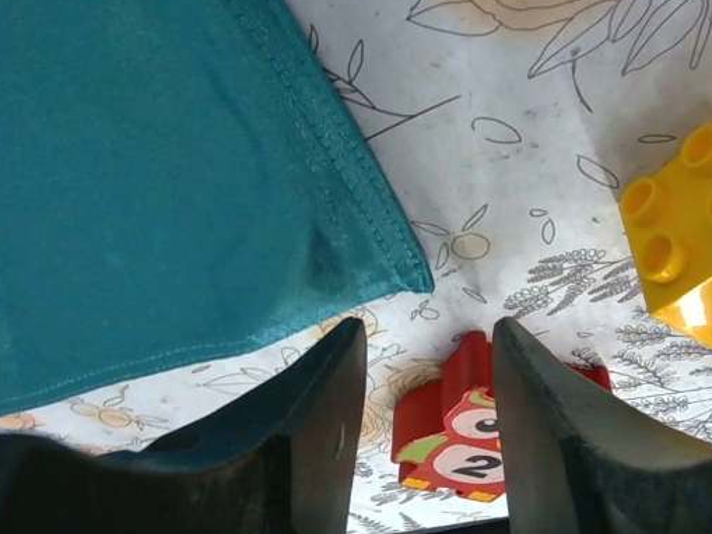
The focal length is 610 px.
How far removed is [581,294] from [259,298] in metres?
0.085

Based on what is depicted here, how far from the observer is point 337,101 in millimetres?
118

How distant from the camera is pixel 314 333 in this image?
17.7 cm

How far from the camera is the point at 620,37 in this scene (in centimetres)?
10.2

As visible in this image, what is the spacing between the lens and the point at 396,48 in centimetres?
10.9

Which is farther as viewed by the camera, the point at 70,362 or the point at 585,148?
the point at 70,362

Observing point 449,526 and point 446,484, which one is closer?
point 446,484

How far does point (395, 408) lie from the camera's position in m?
0.203

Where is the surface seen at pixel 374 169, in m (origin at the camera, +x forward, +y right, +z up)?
(0.129, 0.004, 0.021)

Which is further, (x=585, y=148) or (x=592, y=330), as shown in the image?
(x=592, y=330)

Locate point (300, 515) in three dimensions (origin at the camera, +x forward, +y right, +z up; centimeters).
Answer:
(8.1, -0.7, -3.3)

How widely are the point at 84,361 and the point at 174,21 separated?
4.87 inches

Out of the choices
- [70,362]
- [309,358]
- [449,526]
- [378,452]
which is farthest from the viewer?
[449,526]

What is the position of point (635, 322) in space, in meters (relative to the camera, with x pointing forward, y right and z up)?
(0.159, 0.077, -0.015)

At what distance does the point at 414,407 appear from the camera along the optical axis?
0.191 m

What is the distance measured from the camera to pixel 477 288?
6.12 inches

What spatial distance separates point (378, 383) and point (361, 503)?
10.0cm

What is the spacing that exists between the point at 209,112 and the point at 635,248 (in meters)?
0.089

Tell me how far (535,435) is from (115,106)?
0.101 meters

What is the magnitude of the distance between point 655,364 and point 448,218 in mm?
86

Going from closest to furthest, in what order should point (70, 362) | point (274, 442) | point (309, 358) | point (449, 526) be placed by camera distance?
1. point (274, 442)
2. point (309, 358)
3. point (70, 362)
4. point (449, 526)

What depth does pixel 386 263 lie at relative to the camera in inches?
5.82

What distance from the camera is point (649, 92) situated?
109mm
